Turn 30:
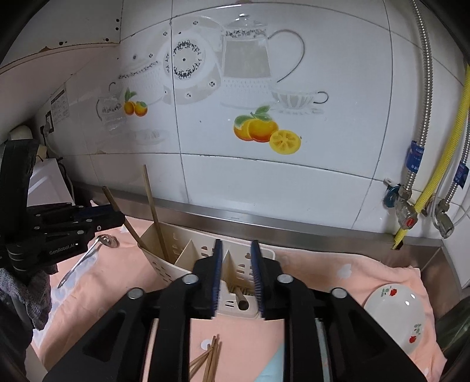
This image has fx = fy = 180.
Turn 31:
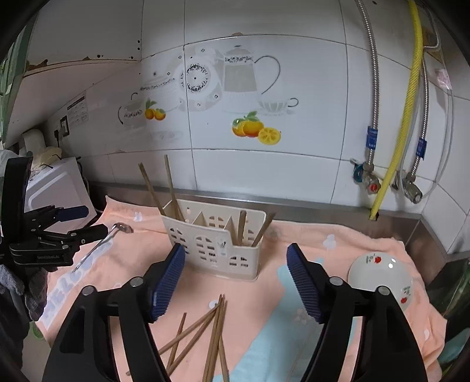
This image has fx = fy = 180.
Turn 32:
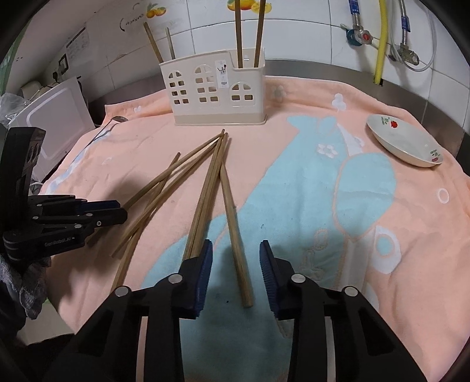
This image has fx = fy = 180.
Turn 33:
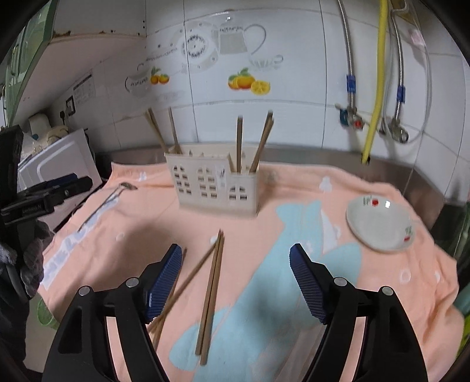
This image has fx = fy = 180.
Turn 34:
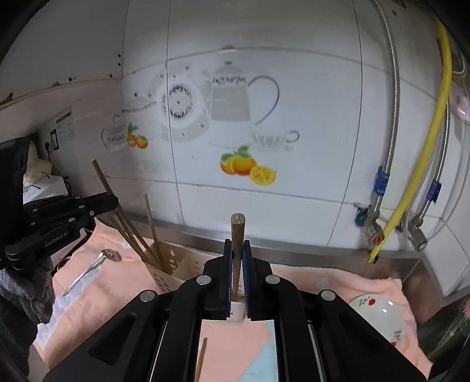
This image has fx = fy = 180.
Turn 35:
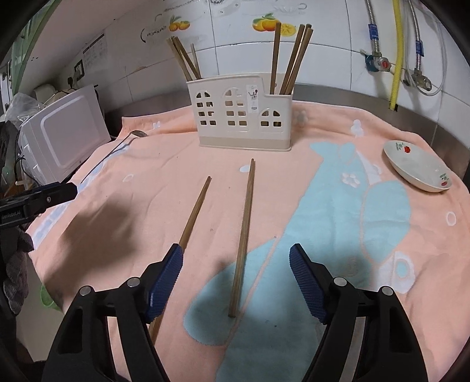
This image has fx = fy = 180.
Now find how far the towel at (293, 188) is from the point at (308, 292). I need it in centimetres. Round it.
18cm.
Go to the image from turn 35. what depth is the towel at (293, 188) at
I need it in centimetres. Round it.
24cm.
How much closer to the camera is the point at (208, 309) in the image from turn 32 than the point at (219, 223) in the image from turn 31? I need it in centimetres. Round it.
25cm.
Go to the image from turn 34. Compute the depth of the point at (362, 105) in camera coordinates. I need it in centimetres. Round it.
20cm.
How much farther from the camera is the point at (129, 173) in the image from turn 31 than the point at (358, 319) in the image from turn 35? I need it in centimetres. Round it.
39cm.
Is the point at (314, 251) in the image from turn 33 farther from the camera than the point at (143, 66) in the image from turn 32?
No.
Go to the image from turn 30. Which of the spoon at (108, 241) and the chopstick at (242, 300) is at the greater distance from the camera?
The spoon.
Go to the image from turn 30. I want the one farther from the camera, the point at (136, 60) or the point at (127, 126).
The point at (127, 126).
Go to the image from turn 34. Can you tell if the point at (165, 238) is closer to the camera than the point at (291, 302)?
No.
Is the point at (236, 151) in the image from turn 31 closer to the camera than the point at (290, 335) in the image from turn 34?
No.
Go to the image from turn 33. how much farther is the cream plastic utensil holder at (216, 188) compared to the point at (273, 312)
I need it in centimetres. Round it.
14cm.
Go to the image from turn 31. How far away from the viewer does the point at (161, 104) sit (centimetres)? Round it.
35cm.
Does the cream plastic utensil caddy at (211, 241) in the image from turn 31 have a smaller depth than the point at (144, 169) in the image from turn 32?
No.
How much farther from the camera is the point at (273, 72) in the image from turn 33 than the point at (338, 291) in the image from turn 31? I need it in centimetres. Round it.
26cm.
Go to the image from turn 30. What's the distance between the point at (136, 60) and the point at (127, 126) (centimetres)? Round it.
14cm.
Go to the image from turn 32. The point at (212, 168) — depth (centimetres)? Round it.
22cm.
